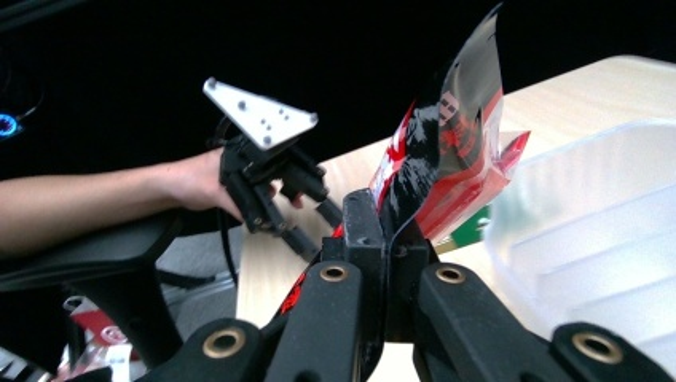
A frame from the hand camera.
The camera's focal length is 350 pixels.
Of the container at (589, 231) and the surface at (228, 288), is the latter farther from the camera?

Yes

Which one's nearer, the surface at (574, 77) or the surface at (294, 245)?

surface at (294, 245)

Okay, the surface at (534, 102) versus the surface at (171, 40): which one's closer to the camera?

surface at (534, 102)

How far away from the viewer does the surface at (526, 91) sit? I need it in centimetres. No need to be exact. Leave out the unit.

51

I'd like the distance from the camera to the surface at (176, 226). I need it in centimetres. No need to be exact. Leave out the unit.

39

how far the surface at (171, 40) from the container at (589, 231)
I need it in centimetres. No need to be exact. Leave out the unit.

100

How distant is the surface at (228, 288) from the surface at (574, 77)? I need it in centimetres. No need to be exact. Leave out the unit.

121

